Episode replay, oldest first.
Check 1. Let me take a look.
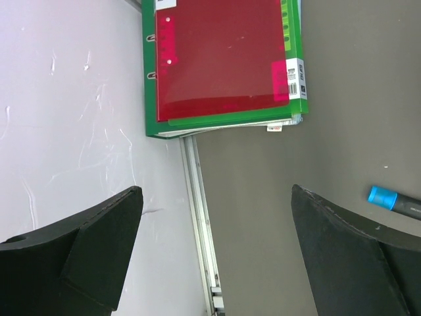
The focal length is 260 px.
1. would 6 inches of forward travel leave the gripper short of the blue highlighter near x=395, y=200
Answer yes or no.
no
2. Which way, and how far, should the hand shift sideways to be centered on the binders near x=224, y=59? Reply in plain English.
Taken left-right from the claw, the binders near x=224, y=59 is located 0.6 inches right.
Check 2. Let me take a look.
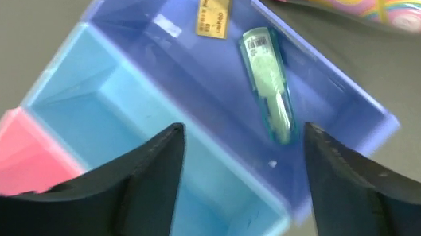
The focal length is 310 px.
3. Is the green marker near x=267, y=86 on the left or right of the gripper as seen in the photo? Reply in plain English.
Relative to my fingers, the green marker near x=267, y=86 is on my right.
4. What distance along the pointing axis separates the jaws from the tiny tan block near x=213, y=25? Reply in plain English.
In the pointing direction, the distance still to close between the jaws and the tiny tan block near x=213, y=25 is 3.9 inches.
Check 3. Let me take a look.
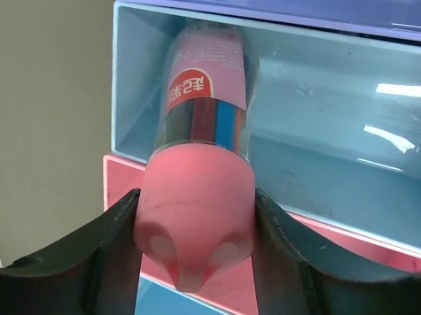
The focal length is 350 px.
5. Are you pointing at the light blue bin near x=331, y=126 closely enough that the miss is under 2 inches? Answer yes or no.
no
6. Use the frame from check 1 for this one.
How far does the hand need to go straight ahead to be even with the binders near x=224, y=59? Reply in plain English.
Along where the gripper points, the separation between its tips and the binders near x=224, y=59 is 14.2 inches.
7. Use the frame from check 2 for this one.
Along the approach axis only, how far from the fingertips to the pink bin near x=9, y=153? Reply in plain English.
Projected onto the approach axis, the distance from the fingertips to the pink bin near x=9, y=153 comes to 1.1 inches.
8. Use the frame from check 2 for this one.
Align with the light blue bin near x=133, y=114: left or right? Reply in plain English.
To grasp the light blue bin near x=133, y=114, the jaws have to slide left.
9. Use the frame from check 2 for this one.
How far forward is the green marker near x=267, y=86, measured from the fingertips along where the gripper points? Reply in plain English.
Counting only the direction the gripper points, the green marker near x=267, y=86 is ahead of the jaw tips by 2.4 inches.
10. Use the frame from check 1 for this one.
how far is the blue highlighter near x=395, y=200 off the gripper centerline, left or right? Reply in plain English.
The off-center distance of the blue highlighter near x=395, y=200 from the gripper centerline is 10.1 inches right.
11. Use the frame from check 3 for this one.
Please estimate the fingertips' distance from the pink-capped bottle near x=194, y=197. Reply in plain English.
The Euclidean distance from the gripper fingertips to the pink-capped bottle near x=194, y=197 is 1.5 inches.
